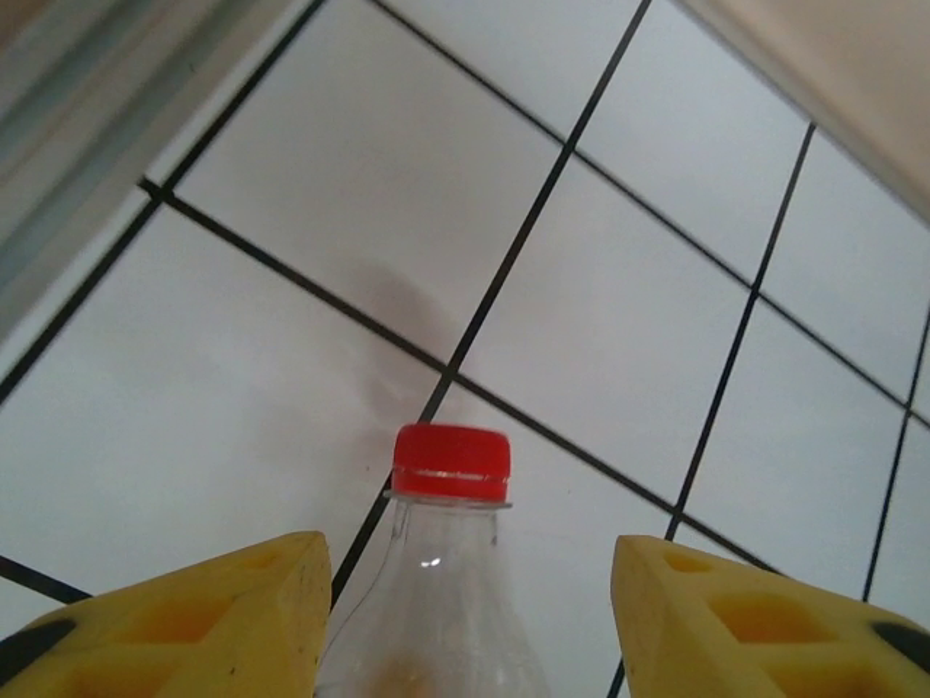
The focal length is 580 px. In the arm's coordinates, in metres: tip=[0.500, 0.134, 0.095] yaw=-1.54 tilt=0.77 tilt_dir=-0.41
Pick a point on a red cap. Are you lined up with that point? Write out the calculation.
Red cap: at (454, 461)
Going straight down, the gripper lands at: (362, 524)
Error right in the picture ≈ 0.012 m
Error up in the picture ≈ 0.018 m
Picture right, in the arm's axes = (cos(yaw), sin(yaw)) = (cos(-1.54), sin(-1.54)) = (0.031, -1.000)
Picture up, in the arm's axes = (-sin(yaw), cos(yaw)) = (1.000, 0.031)
Move = error right × picture right + error up × picture up = 0.012 × (0.031, -1.000) + 0.018 × (1.000, 0.031) = (0.018, -0.011) m
New position = tip + move = (0.500, 0.134) + (0.018, -0.011) = (0.518, 0.123) m
Length of the move = √(0.018² + (-0.011)²) = 0.021 m
Lined up (within 0.02 m)? 0.021 ≥ 0.02, so no
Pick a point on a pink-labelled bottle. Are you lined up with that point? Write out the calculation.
Pink-labelled bottle: at (433, 631)
Going straight down, the gripper lands at: (362, 524)
Error right in the picture ≈ 0.022 m
Error up in the picture ≈ -0.031 m
Picture right, in the arm's axes = (cos(yaw), sin(yaw)) = (cos(-1.54), sin(-1.54)) = (0.031, -1.000)
Picture up, in the arm's axes = (-sin(yaw), cos(yaw)) = (1.000, 0.031)
Move = error right × picture right + error up × picture up = 0.022 × (0.031, -1.000) + (-0.031) × (1.000, 0.031) = (-0.030, -0.023) m
New position = tip + move = (0.500, 0.134) + (-0.030, -0.023) = (0.470, 0.111) m
Length of the move = √((-0.030)² + (-0.023)²) = 0.038 m
Lined up (within 0.02 m)? 0.038 ≥ 0.02, so no
